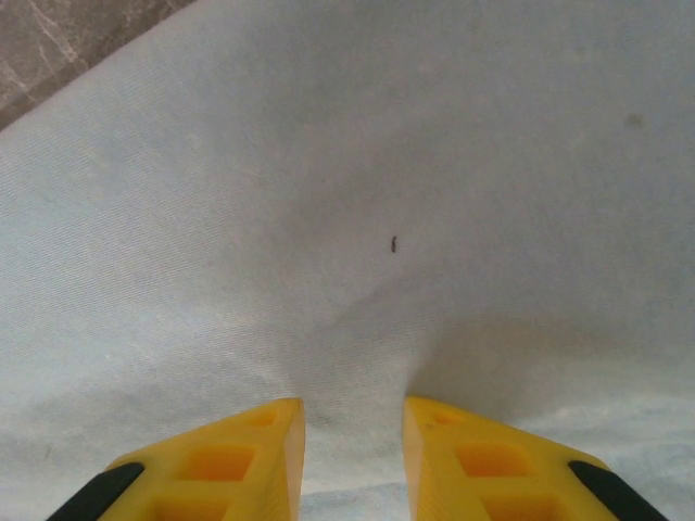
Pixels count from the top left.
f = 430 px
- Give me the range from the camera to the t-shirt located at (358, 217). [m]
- 0.094 metres
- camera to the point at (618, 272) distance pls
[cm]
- 8.8 centimetres
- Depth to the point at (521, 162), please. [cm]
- 8.2 centimetres
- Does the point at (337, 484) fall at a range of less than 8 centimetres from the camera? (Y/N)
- N
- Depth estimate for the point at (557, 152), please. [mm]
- 80 millimetres
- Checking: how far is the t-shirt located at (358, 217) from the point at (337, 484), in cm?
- 9.3 centimetres
